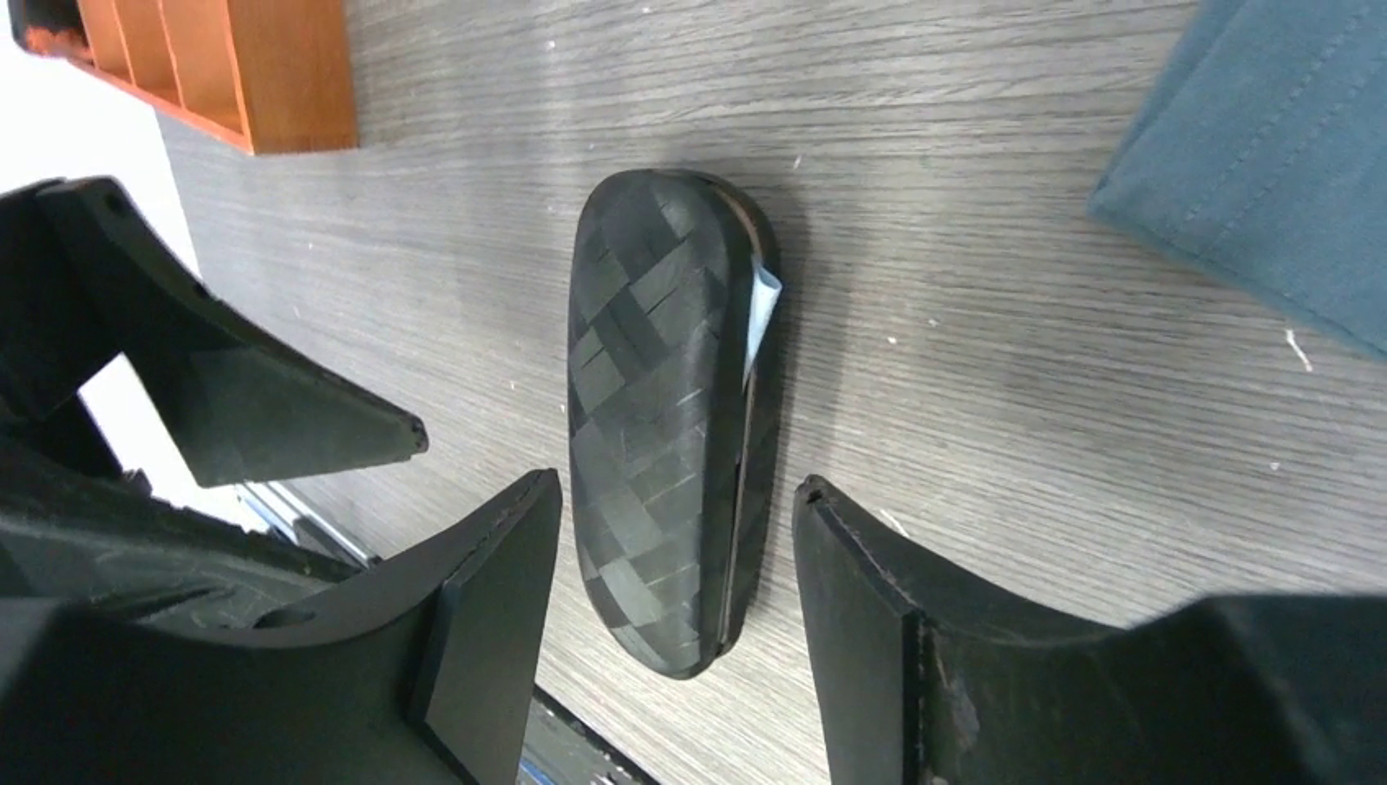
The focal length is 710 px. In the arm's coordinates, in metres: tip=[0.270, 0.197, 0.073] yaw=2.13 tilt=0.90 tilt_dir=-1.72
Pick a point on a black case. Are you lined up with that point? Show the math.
Black case: at (671, 429)
Spot straight below the gripper: (835, 409)
Error right in the image ≈ -0.026 m
Error up in the image ≈ -0.002 m
Image right, in the arm's axes = (cos(yaw), sin(yaw)) = (cos(2.13), sin(2.13)) = (-0.531, 0.848)
Image up, in the arm's axes = (-sin(yaw), cos(yaw)) = (-0.848, -0.531)
Move = error right × image right + error up × image up = -0.026 × (-0.531, 0.848) + (-0.002) × (-0.848, -0.531) = (0.016, -0.021) m
Goal = tip + move = (0.270, 0.197) + (0.016, -0.021) = (0.286, 0.176) m
Distance to move = √(0.016² + (-0.021)²) = 0.026 m
Lined up (within 0.02 m)? 0.026 ≥ 0.02, so no
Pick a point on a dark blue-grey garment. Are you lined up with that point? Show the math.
Dark blue-grey garment: at (1245, 180)
Spot straight below the gripper: (835, 409)
Error right in the image ≈ 0.079 m
Error up in the image ≈ 0.062 m
Image right, in the arm's axes = (cos(yaw), sin(yaw)) = (cos(2.13), sin(2.13)) = (-0.531, 0.848)
Image up, in the arm's axes = (-sin(yaw), cos(yaw)) = (-0.848, -0.531)
Move = error right × image right + error up × image up = 0.079 × (-0.531, 0.848) + 0.062 × (-0.848, -0.531) = (-0.095, 0.034) m
Goal = tip + move = (0.270, 0.197) + (-0.095, 0.034) = (0.175, 0.231) m
Distance to move = √((-0.095)² + 0.034²) = 0.101 m
Lined up (within 0.02 m)? 0.101 ≥ 0.02, so no
